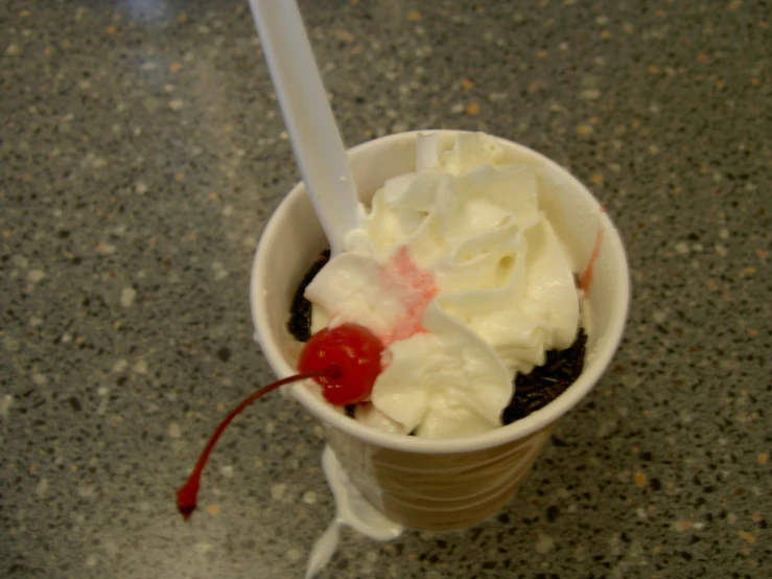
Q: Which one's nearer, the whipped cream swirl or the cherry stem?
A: The cherry stem is the nearer one.
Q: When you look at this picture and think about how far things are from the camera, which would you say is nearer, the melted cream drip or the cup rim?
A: The cup rim is nearer.
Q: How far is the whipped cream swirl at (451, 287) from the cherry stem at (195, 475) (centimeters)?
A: Around 7.9 cm, point to point.
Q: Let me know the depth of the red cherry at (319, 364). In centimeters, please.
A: Somewhere near 25.2 cm.
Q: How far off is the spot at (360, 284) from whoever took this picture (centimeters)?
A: Depth: 26.7 cm.
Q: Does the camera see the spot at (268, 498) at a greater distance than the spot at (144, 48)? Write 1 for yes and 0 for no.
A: 0
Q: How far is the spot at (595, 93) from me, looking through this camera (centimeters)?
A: 41.3 cm or so.
